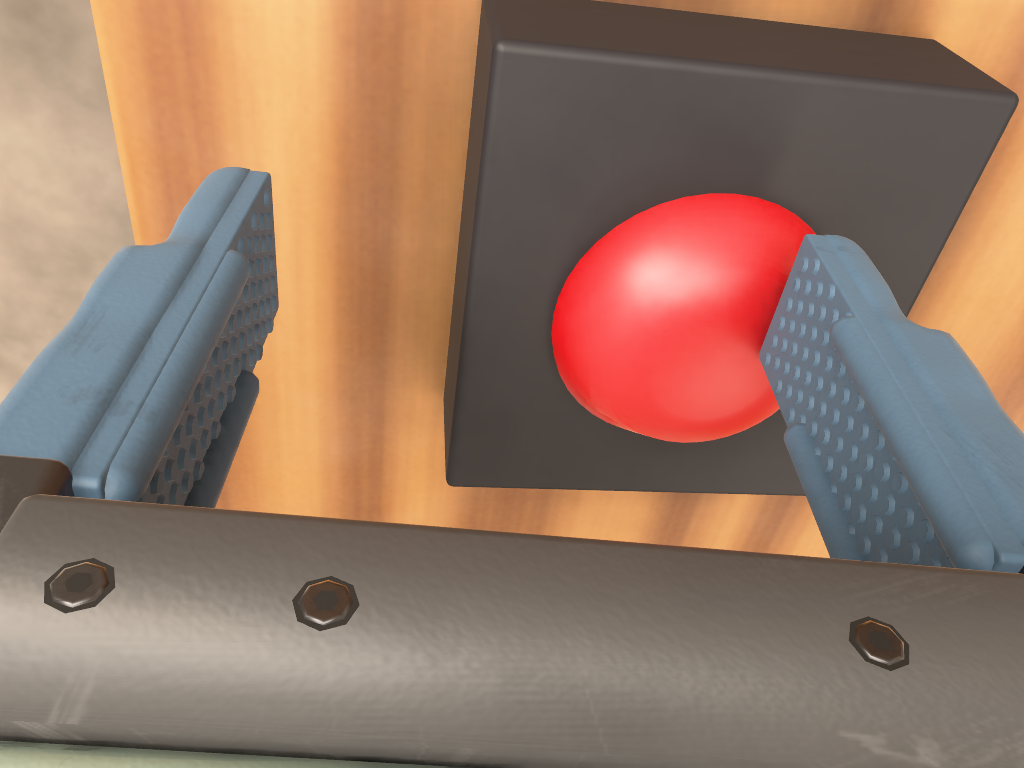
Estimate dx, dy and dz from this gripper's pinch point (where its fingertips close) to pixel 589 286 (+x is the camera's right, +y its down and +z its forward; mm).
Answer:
(11, 2, 12)

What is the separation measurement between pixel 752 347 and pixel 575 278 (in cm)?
3.8

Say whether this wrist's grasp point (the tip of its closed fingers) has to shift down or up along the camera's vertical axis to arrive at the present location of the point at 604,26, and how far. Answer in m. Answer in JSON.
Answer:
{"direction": "up", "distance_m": 0.046}

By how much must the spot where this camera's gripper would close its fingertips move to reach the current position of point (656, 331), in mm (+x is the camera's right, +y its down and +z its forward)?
(24, 11, 8)

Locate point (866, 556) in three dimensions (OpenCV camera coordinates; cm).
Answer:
(5.0, 2.4, 11.6)

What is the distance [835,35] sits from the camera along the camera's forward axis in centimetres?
16.9

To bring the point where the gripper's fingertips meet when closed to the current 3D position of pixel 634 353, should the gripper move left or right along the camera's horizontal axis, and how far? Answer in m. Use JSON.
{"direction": "right", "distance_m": 0.020}

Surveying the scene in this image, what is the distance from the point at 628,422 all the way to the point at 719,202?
0.163 feet

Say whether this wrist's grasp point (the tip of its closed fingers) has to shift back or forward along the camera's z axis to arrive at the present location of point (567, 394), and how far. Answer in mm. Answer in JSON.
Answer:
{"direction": "forward", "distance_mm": 38}

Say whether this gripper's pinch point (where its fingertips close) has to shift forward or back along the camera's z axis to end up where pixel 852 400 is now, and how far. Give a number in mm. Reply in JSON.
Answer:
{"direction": "back", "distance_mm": 29}

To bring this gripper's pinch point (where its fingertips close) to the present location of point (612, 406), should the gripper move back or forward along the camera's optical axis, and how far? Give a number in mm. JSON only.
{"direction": "forward", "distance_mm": 21}

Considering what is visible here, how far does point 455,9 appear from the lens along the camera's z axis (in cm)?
16.7

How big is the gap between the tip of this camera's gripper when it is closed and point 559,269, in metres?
0.017

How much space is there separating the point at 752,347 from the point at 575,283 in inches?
1.47

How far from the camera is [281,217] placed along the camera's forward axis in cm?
19.3

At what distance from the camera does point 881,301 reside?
0.129m

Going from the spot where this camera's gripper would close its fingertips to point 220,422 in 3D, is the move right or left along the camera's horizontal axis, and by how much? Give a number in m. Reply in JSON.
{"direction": "left", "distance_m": 0.047}

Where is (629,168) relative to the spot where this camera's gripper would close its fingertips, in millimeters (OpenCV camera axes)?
(18, -20, 3)

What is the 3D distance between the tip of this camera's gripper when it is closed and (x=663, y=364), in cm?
3.3

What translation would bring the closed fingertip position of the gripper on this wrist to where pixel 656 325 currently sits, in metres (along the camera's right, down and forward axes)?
(0.024, 0.010, 0.007)
